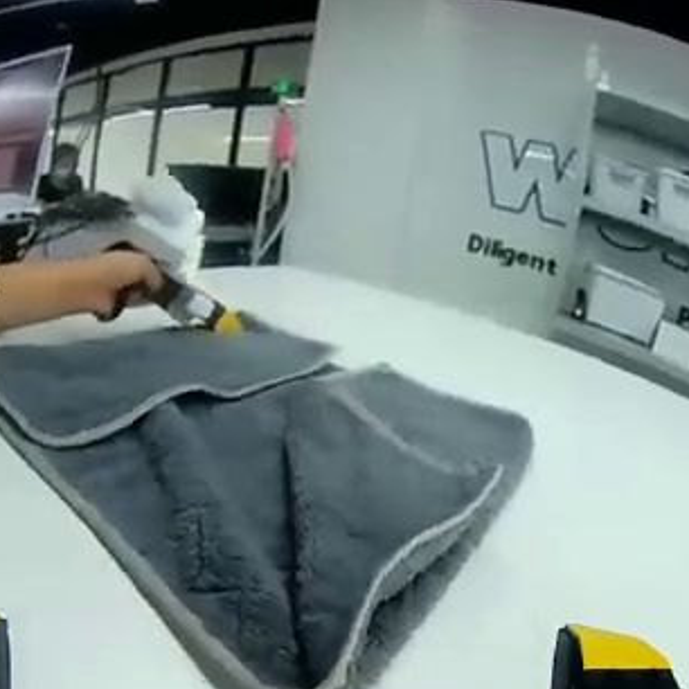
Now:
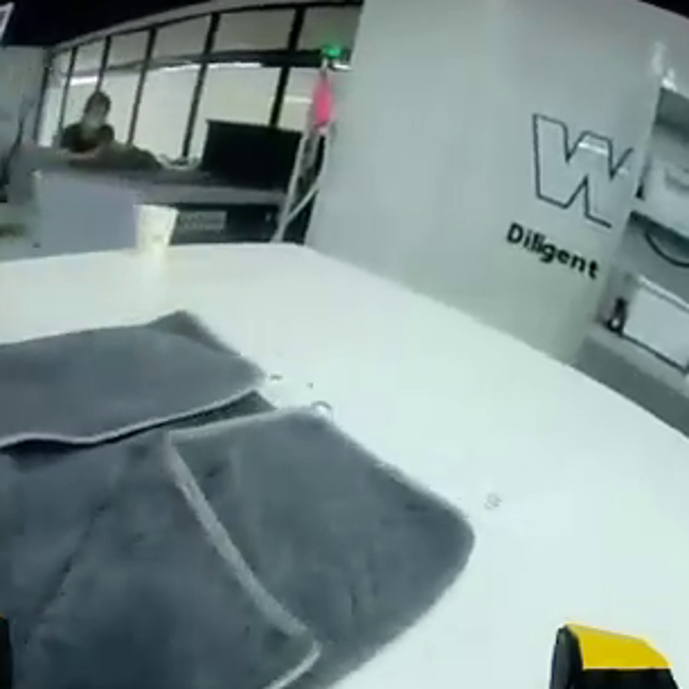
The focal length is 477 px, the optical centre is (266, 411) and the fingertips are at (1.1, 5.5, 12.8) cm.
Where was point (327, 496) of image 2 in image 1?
[427, 413]
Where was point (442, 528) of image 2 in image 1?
[511, 425]
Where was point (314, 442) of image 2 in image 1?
[399, 385]
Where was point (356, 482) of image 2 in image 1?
[441, 407]
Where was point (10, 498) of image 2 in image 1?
[197, 436]
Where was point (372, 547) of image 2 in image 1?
[473, 437]
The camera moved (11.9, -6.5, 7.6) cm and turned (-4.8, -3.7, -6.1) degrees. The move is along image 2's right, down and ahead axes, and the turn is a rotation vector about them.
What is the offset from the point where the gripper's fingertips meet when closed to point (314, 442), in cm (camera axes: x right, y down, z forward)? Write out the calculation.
In image 1: (399, 385)
Lens distortion: small
Without the rotation = (399, 385) rotated by (4.8, 3.7, 6.1) degrees = (438, 360)
Parallax in x = 438 - 314 = 124 px
Pixels from centre = 438 - 266 = 172 px
Depth = (focal length × move right - pixels from centre × move ahead) / parallax = (477 × 11.9 - 172 × 7.6) / 124 = (5676.3 - 1307.2) / 124 = 4369.1 / 124 = 35.2 cm
Right of the camera = (x - centre x) × depth / focal length = (314 - 266) × 35.2 / 477 = 3.5 cm
Down from the camera = (y - centre y) × depth / focal length = (442 - 411) × 35.2 / 477 = 2.3 cm
Offset = (right, down, depth) - fingertips = (3.5, 2.3, 35.2) - (1.1, 5.5, 12.8) = (2.4, -3.2, 22.4) cm
Is that point where the fingertips would close? no
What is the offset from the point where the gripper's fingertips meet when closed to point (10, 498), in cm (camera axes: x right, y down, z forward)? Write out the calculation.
In image 1: (197, 436)
Lens distortion: too large to triangulate
Estimated depth ≈ 23.8 cm
Right of the camera ≈ -14.4 cm
Down from the camera ≈ 4.9 cm
Offset = (right, down, depth) - fingertips = (-14.4, 4.9, 23.8) - (1.1, 5.5, 12.8) = (-15.5, -0.6, 11.0) cm
Is that point where the fingertips would close? no
